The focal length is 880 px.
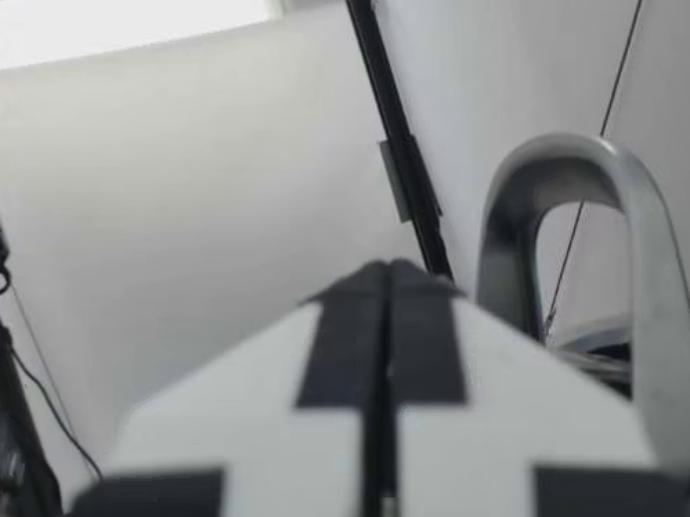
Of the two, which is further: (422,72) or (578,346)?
(422,72)

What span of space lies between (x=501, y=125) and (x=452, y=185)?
0.403 feet

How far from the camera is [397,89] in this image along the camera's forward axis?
35.34 inches

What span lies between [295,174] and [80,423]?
0.36m

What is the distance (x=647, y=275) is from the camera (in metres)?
0.23

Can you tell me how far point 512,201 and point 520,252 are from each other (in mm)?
21

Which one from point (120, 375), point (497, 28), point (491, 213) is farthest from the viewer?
point (120, 375)

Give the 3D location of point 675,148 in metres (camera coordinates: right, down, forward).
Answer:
(0.196, -0.066, 0.520)

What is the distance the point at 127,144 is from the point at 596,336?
0.74 metres

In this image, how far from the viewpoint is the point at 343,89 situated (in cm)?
100.7

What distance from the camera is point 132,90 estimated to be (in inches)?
39.00

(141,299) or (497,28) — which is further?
(141,299)

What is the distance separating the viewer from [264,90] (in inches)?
39.45

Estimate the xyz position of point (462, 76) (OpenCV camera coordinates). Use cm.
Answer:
(10.1, -15.6, 75.8)

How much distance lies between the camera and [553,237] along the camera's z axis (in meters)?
0.66

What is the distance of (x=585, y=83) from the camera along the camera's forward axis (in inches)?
23.26

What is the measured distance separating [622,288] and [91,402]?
61.6 centimetres

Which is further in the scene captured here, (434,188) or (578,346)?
(434,188)

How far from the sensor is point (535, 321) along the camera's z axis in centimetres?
30.9

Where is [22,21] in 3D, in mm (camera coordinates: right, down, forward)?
(-916, -675, 2559)

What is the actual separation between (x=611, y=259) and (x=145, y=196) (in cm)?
55.9

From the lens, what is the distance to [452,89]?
0.78 metres

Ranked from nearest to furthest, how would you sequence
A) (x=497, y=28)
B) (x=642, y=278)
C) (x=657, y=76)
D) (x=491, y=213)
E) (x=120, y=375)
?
(x=642, y=278) → (x=491, y=213) → (x=657, y=76) → (x=497, y=28) → (x=120, y=375)
